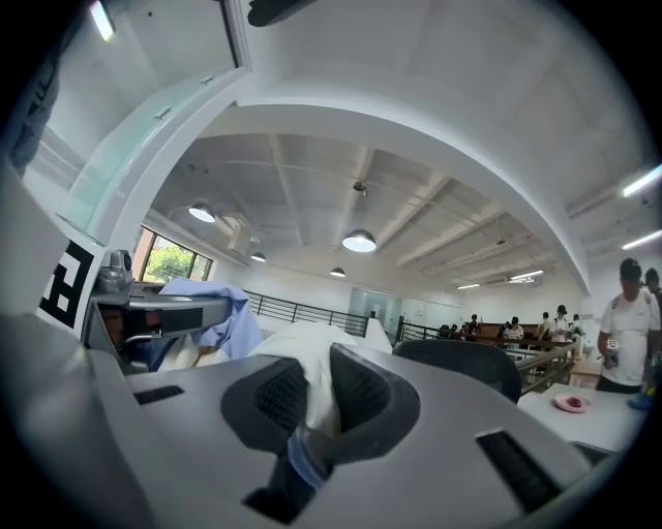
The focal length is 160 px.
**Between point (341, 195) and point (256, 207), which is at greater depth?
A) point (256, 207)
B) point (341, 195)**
A

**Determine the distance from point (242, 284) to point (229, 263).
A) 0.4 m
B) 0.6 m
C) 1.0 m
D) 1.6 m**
C

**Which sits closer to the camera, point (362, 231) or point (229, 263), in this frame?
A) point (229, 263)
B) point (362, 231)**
B

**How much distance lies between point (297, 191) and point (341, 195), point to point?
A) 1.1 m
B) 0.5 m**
A

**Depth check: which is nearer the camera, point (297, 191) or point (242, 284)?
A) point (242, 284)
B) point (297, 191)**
B

